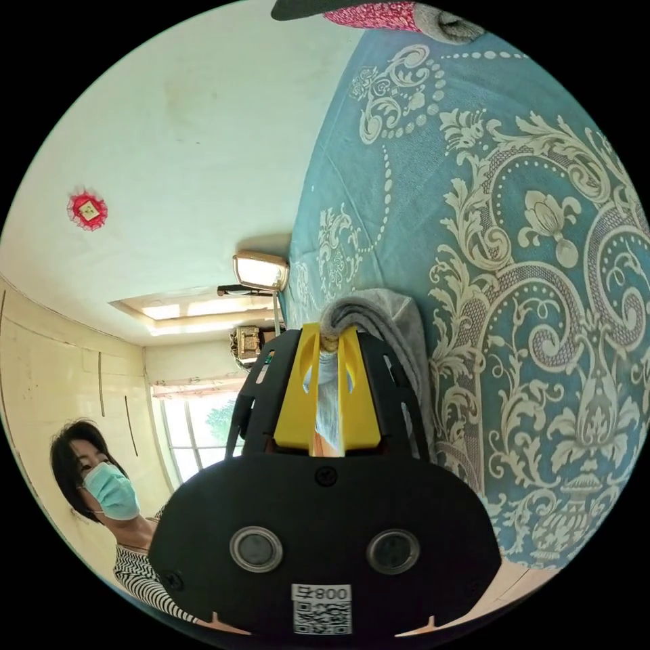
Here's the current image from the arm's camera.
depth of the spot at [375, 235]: 11.3 inches
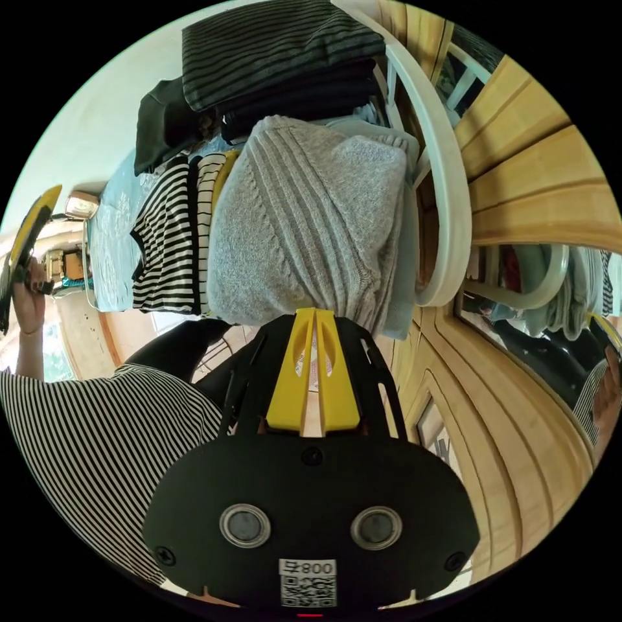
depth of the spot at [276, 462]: 1.7 inches
